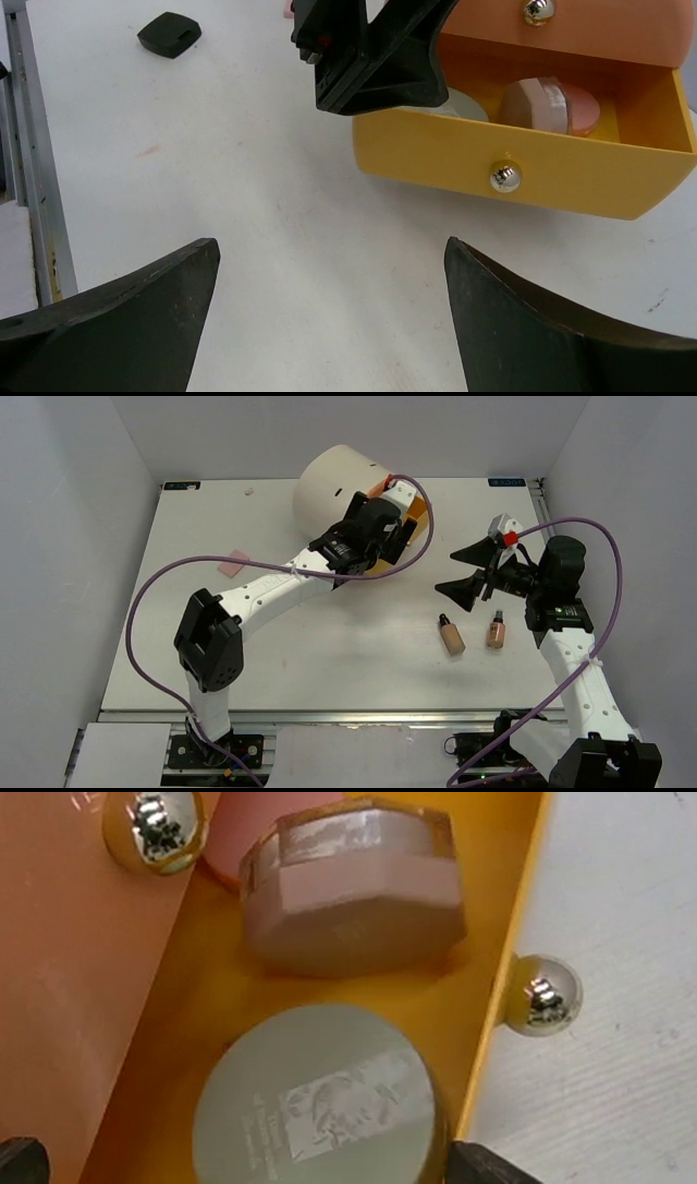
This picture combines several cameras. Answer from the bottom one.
sideways alignment to the pink faceted compact at (x=353, y=883): right 2.7 centimeters
the beige round compact at (x=321, y=1128) lateral offset: right 2.0 centimeters
depth reading for the pink faceted compact at (x=353, y=883): 19.7 centimeters
